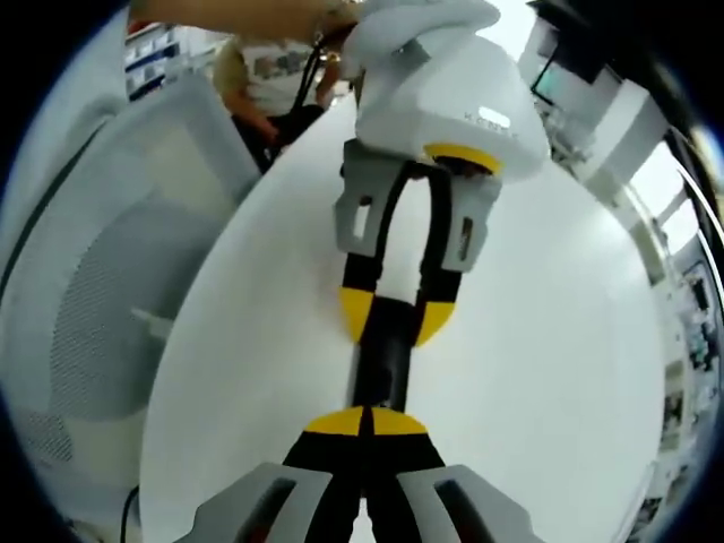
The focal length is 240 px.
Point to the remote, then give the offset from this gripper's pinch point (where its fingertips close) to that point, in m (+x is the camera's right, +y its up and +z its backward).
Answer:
[382, 368], offset (0.002, -0.001, -0.034)

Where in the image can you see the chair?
(101, 283)

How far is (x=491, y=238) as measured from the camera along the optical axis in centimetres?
25.6

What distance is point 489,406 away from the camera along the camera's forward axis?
0.567 feet

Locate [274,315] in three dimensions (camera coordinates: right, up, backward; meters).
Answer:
(-0.072, -0.021, -0.180)

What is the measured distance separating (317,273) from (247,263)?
0.214ft

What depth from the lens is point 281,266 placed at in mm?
198

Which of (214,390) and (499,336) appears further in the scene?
(499,336)

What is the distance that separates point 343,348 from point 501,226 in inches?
9.85

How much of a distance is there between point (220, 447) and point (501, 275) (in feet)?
1.032

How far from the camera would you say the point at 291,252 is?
8.08 inches

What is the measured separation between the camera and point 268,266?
197 millimetres

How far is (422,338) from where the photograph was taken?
17.3 cm

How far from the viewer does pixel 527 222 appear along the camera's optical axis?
289mm

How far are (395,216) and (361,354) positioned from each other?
148 millimetres

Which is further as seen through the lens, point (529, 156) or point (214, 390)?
point (214, 390)

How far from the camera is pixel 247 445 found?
0.134 metres

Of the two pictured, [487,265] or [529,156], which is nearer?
[529,156]

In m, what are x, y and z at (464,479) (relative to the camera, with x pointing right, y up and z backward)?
(0.027, -0.052, -0.045)
